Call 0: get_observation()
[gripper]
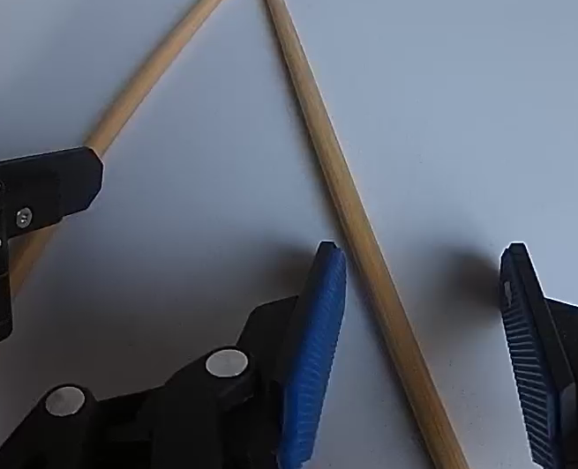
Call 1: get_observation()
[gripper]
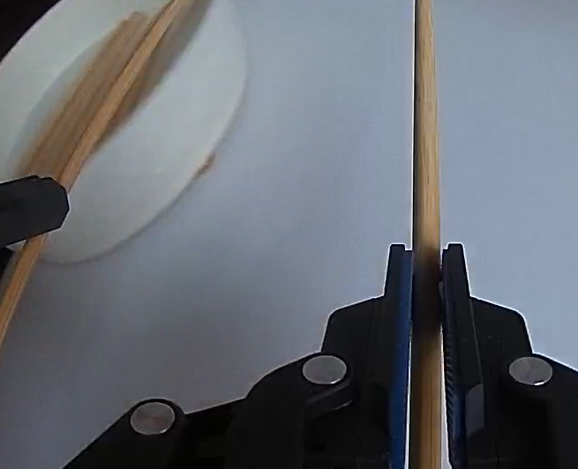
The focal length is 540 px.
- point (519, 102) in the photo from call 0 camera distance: 143mm.
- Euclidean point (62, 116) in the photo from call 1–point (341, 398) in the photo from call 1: 422mm.
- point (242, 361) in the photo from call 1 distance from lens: 276mm.
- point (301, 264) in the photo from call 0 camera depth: 135mm.
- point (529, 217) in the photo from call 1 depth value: 239mm.
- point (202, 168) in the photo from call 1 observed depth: 362mm.
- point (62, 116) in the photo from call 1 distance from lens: 430mm.
